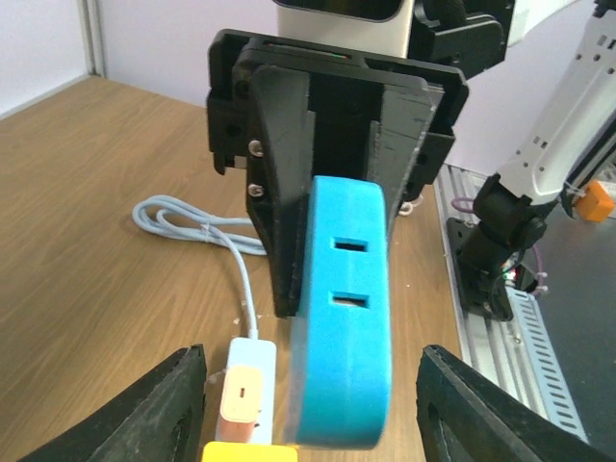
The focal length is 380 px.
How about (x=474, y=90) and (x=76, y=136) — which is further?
(x=474, y=90)

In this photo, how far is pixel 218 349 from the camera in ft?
1.224

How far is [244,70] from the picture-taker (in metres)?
0.129

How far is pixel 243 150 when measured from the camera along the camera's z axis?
0.165m

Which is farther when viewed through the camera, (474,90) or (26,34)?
(474,90)

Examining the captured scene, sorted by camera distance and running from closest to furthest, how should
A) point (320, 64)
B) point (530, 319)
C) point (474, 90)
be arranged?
point (320, 64) < point (530, 319) < point (474, 90)

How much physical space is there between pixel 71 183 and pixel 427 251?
0.511m

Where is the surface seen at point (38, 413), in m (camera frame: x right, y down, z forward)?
(-0.213, 0.142, 0.297)

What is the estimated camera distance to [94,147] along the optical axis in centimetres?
56.7

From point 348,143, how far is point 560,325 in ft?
1.720

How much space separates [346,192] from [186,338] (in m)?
0.332

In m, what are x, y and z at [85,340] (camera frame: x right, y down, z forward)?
(-0.206, 0.098, 0.348)

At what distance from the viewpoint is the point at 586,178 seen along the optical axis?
2.481ft

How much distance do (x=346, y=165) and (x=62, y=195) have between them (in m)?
0.463

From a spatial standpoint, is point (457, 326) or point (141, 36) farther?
point (141, 36)

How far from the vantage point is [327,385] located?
0.070 metres

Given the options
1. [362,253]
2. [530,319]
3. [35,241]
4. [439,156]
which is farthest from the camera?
[530,319]

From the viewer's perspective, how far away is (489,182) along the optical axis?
497mm

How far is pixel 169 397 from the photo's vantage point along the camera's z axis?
74 mm

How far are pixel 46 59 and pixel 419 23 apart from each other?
69.9 centimetres

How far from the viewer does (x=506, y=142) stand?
757mm

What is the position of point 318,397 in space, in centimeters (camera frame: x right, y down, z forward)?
(0.2, 3.0, 7.0)

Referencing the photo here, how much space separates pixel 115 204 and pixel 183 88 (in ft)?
1.287
